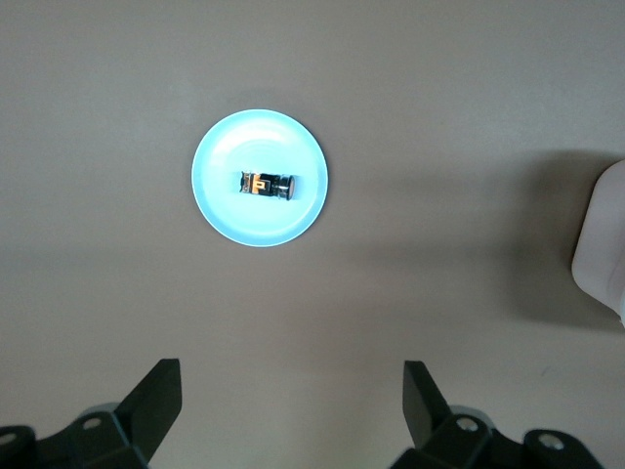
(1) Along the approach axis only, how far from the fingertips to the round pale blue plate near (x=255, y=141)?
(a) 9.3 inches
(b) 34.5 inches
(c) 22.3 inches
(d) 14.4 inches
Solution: d
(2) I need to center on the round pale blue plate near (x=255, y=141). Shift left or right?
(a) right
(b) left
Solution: b
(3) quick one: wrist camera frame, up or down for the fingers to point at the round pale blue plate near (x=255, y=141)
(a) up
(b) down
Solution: a
